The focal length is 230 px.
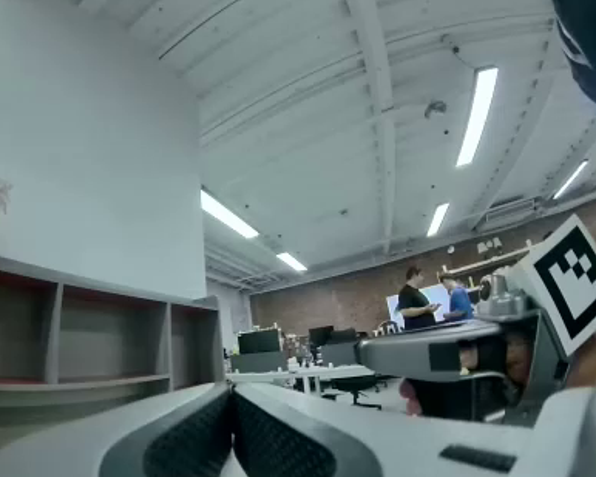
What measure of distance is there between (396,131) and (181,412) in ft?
10.288

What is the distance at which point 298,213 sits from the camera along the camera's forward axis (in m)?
3.815

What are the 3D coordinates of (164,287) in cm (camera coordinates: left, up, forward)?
(48.2, -17.6, 73.8)

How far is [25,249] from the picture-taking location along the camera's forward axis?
12.23 inches

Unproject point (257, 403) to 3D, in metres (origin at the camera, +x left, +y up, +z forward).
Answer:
(0.013, -0.066, 0.078)

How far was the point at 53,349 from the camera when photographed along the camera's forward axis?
0.799 ft

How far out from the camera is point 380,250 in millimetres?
5737

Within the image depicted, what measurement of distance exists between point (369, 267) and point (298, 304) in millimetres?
1945

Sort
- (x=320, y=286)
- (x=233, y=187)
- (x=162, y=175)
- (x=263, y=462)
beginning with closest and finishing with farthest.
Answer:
(x=263, y=462)
(x=162, y=175)
(x=233, y=187)
(x=320, y=286)

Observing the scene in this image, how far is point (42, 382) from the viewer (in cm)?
21.3

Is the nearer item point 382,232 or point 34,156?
point 34,156

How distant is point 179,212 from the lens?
3.238 feet

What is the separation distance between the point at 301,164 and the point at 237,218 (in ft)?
3.356

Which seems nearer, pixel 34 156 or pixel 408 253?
pixel 34 156

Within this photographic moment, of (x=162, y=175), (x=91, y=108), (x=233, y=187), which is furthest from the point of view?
(x=233, y=187)

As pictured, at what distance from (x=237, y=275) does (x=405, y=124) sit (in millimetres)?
3976

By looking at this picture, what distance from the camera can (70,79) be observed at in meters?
0.545

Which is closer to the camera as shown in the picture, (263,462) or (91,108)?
(263,462)

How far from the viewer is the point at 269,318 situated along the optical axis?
5360mm

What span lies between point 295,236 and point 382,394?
123.47 inches

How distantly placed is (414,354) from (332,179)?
3.282 meters

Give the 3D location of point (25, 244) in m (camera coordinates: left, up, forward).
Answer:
(0.632, 0.012, 0.314)

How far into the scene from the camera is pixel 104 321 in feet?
1.525
